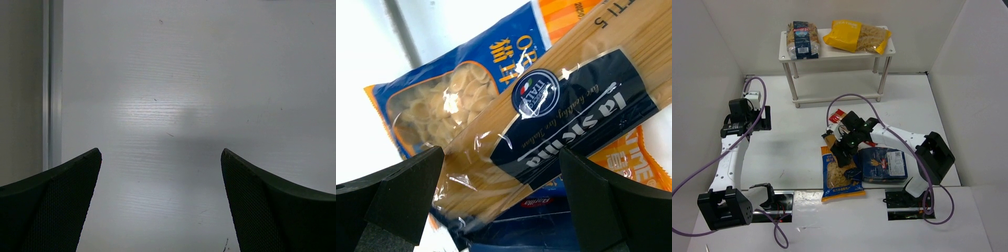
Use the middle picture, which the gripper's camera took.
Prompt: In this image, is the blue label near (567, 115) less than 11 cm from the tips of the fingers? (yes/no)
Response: Yes.

